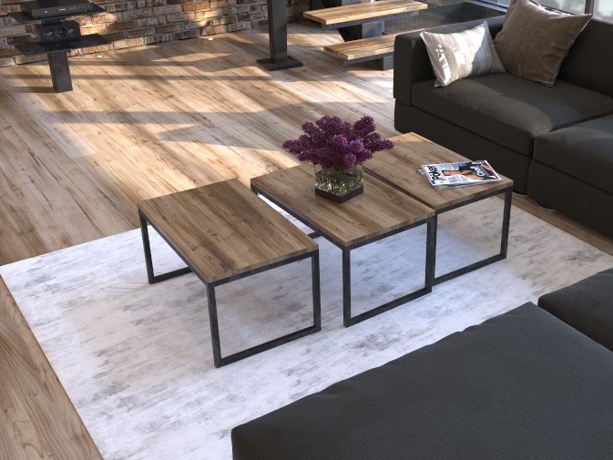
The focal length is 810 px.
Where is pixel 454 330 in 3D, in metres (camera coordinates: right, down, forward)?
(0.52, 0.36, 2.84)

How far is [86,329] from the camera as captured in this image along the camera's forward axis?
2940 millimetres

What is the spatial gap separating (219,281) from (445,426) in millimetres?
973

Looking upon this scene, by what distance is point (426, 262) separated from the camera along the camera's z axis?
300cm

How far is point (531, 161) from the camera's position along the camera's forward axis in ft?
11.9

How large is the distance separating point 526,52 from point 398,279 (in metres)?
1.70

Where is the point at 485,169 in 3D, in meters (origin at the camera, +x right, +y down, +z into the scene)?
(0.71, -0.24, 3.19)

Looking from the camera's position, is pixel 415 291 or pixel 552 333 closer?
pixel 552 333

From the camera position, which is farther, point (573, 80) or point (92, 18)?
point (92, 18)

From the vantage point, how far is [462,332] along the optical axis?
2245 millimetres

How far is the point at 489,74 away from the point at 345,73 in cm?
155

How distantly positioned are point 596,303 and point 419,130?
2154mm

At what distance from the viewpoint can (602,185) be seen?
3292 mm

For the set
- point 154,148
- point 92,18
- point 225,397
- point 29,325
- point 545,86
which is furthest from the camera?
point 92,18

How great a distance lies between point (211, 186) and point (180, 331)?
0.59m

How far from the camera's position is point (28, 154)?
14.6 ft

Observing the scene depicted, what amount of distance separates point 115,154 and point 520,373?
2.96 m

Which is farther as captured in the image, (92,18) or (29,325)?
(92,18)

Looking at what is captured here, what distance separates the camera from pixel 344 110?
494 cm

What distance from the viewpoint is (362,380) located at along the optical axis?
6.76ft

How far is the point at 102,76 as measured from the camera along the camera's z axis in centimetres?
571

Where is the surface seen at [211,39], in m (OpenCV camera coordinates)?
(-0.76, -1.53, 6.53)

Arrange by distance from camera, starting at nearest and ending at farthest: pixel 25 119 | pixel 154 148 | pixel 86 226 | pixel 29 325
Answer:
pixel 29 325 → pixel 86 226 → pixel 154 148 → pixel 25 119
